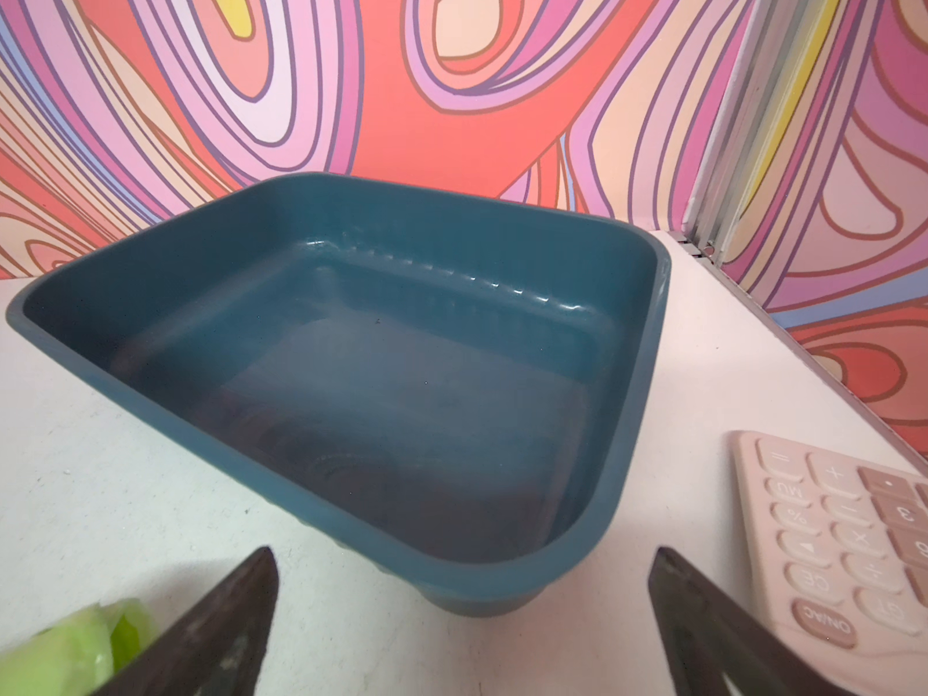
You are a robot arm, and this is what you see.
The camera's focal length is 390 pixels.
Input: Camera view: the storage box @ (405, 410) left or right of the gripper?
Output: Left.
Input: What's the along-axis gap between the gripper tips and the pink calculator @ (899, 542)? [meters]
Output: 0.048 m.
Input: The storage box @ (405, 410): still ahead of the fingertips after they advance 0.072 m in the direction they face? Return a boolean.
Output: True
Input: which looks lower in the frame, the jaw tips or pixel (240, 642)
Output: Pixel (240, 642).
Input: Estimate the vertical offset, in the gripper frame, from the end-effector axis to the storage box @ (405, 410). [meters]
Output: Down 0.054 m.
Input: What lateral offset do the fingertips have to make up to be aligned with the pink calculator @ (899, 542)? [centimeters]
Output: Right 17.8 cm.
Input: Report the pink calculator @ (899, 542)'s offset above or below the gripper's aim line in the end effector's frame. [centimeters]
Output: Down 4.9 cm.
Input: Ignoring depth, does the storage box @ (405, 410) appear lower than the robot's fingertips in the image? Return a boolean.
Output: False.
